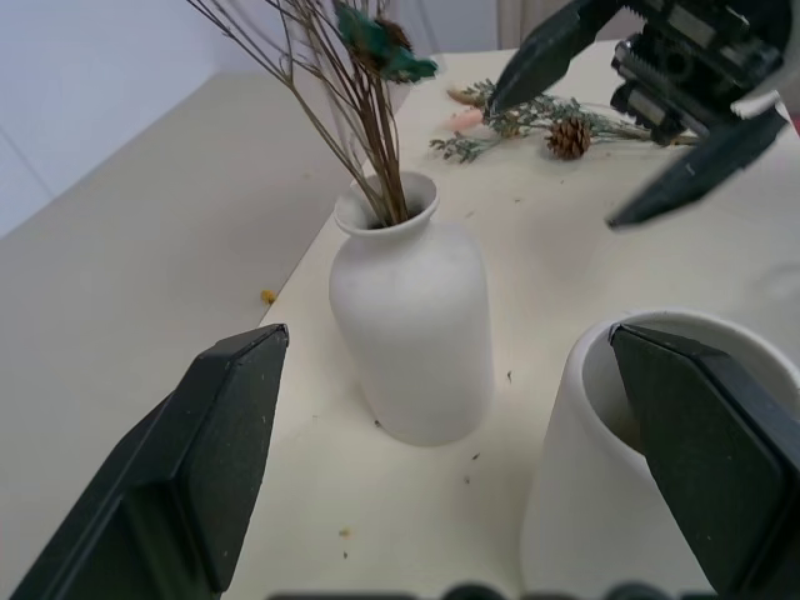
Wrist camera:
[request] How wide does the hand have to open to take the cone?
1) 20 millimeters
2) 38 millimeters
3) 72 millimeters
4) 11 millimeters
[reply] 2) 38 millimeters
